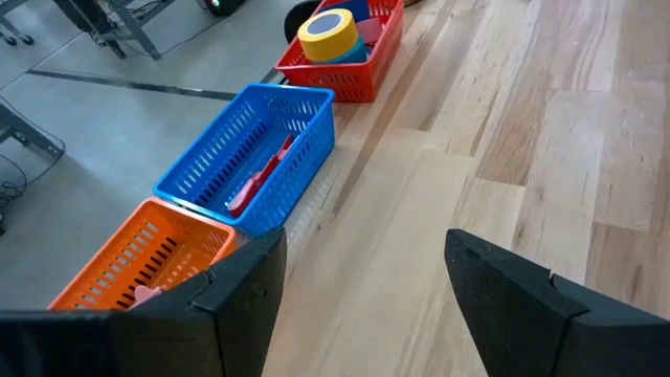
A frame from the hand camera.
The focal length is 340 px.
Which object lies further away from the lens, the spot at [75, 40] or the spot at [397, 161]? The more distant is the spot at [75, 40].
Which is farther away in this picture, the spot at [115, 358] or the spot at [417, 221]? The spot at [417, 221] is the farther one.
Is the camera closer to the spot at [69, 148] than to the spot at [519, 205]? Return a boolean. false
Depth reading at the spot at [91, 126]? It's roughly 256.9 cm from the lens.
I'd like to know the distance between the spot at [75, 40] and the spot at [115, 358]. My estimate is 533.7 cm.
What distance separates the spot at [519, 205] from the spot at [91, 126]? Straight line: 311.5 cm.
